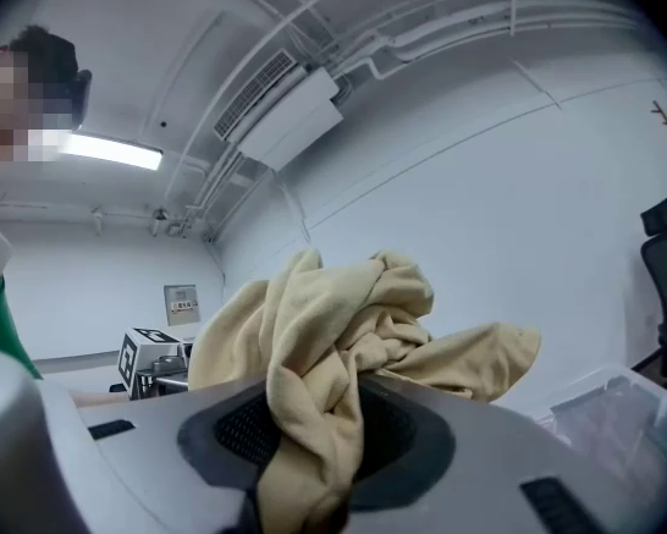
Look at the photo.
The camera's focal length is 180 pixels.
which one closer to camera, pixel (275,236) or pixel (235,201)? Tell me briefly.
Looks like pixel (275,236).
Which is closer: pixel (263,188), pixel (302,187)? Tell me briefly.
Pixel (302,187) is nearer the lens.
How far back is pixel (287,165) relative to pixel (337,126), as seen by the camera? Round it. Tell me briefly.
Roughly 0.3 m farther from the camera.
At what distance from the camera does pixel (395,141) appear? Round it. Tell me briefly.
It's 1.4 m away.
